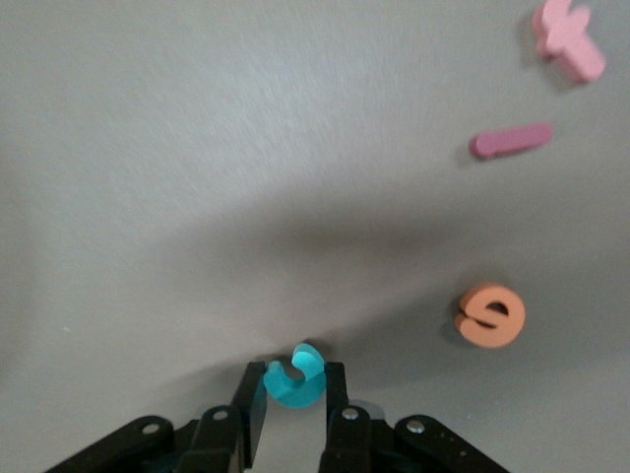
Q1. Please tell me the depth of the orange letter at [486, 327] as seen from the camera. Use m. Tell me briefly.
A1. The orange letter at [486, 327] appears at a camera distance of 0.154 m.

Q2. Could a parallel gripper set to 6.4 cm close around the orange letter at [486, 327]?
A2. Yes

